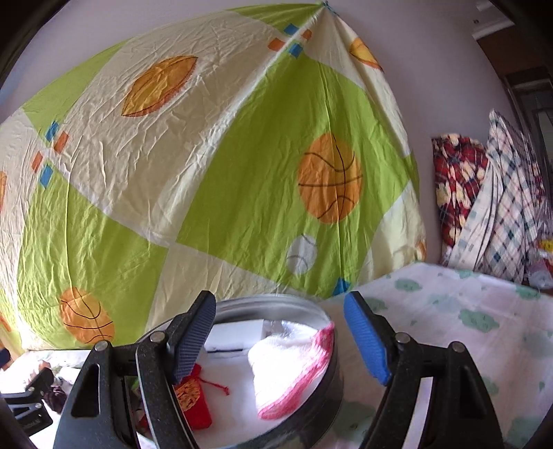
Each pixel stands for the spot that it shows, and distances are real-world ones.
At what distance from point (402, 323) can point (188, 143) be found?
42.2cm

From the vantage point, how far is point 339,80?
0.347 meters

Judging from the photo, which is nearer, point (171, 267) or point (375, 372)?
point (375, 372)

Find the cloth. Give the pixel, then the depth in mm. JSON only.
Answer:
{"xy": [283, 366], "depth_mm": 172}

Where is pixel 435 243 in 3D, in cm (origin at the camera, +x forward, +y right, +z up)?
(47.3, 43.5, -1.6)

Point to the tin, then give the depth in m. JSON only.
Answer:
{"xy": [277, 299], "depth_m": 0.317}

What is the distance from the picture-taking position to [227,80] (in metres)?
0.294

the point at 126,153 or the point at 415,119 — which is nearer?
the point at 126,153

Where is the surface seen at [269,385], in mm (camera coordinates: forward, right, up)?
(166, -9, -141)

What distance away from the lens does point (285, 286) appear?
0.377m

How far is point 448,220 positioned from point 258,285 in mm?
515

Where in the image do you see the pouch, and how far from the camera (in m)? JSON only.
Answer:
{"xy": [194, 401], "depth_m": 0.157}

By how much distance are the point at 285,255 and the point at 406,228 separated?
0.855 ft

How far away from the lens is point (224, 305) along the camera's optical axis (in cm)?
33.4

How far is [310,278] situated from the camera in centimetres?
38.5

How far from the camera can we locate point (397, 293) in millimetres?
330

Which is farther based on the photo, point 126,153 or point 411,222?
point 411,222

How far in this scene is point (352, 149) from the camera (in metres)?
0.370

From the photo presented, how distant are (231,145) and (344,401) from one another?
373 mm

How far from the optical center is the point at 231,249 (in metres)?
0.353
